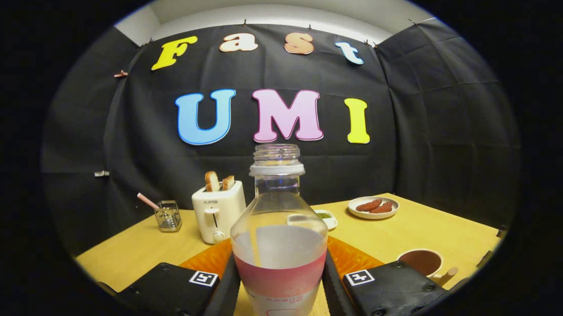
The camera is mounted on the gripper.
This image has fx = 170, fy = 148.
| pixel (215,205) z distance from camera (meters) | 0.348 |
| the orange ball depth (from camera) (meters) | Not in frame |
| uncapped bottle visible | Yes |
| distance to pixel (166,84) minus distance to the wooden table at (411,231) (meters) | 0.288 |
| pixel (260,154) depth estimate (meters) | 0.097 |
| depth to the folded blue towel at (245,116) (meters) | Not found |
